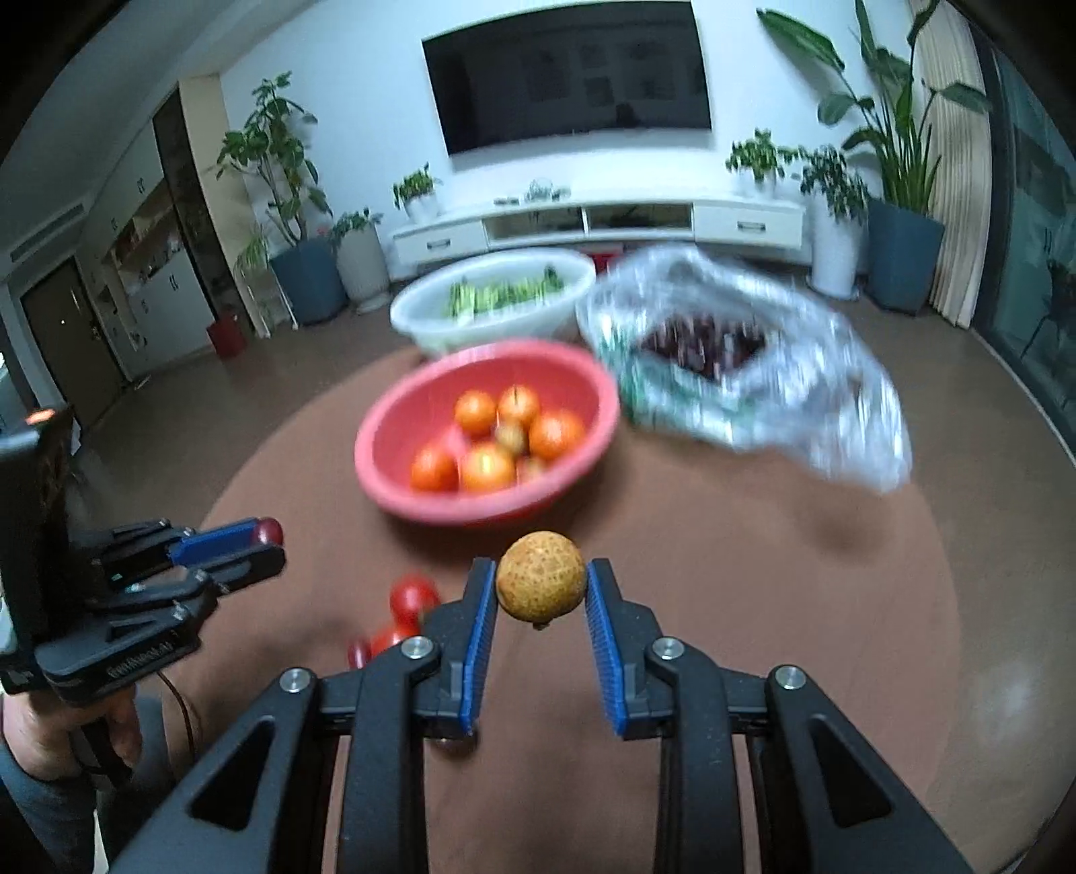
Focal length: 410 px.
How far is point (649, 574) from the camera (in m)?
0.241
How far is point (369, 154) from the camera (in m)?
1.672
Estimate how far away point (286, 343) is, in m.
2.129
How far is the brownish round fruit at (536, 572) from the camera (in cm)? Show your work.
Actual span ≈ 2.5 cm
Edges: (519, 539), (560, 616)
Span in pixels = √((560 − 519)² + (616 − 539)²) = 87 px
Distance = focal length × actual span ÷ span in pixels = 410 × 2.5 ÷ 87 = 11.8 cm
